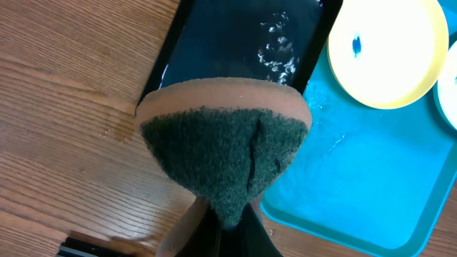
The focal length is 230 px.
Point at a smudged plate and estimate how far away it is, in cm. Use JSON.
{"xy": [389, 36], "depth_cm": 34.3}
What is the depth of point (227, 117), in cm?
6.7
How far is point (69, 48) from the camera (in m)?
0.299
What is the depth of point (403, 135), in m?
0.366
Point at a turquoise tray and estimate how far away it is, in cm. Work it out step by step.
Location: (359, 193)
Endpoints: (337, 243), (390, 110)
Size in the image = sqrt((390 - 337)^2 + (243 - 110)^2) = 143 px
Real size ≈ 22.3 cm
Depth = focal length * real size / size in the image = 230 * 22.3 / 143 = 35.9 cm
